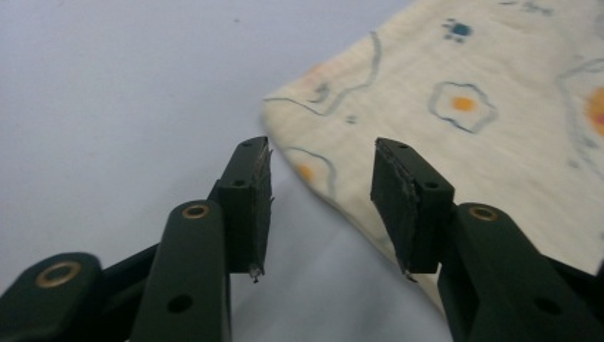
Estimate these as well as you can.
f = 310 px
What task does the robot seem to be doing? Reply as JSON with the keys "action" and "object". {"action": "reaching to grasp a corner or edge", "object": "cream patterned cloth"}
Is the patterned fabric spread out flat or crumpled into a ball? Spread out flat
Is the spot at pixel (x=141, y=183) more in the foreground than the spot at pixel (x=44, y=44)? yes
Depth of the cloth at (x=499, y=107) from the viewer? 14.4 cm
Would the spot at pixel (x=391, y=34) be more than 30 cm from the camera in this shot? no
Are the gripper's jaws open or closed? Open
